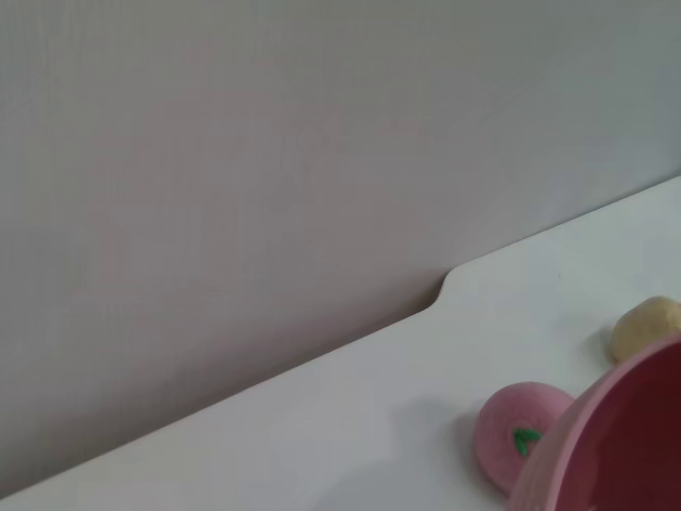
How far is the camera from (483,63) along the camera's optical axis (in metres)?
0.386

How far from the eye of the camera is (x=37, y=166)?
248mm

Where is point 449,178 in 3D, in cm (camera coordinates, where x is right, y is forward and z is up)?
(7.2, 44.1, 5.2)

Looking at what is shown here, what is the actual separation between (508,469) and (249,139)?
22.2 cm

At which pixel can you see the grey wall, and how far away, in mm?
[263,159], 320 mm

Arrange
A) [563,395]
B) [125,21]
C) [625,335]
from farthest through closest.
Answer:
[625,335]
[563,395]
[125,21]

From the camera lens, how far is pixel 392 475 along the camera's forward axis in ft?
1.190

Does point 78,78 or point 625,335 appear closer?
point 78,78

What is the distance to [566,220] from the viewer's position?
2.051ft

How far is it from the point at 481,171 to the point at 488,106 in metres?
0.058

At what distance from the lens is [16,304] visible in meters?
0.281

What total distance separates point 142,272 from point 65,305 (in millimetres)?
37

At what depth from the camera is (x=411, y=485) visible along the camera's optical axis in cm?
36.0

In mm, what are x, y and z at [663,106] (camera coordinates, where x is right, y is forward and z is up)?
(288, 600, 133)

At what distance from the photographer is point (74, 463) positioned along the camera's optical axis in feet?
1.214

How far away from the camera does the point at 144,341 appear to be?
34.7cm

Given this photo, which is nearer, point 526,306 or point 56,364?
point 56,364

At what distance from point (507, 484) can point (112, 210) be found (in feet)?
0.812
